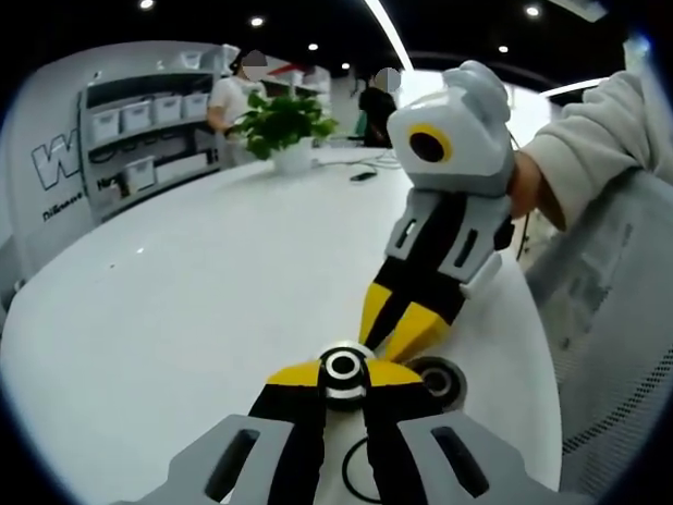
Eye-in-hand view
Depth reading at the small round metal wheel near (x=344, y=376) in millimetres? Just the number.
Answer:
112
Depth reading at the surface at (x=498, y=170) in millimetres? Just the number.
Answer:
99
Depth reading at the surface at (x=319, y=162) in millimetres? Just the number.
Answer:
900
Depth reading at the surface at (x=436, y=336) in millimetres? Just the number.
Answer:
118
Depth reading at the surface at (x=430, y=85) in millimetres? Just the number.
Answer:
3826
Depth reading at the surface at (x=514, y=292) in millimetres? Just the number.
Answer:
190
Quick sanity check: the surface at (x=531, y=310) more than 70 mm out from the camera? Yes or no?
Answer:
yes
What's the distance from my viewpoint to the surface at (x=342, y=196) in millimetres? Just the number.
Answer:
481
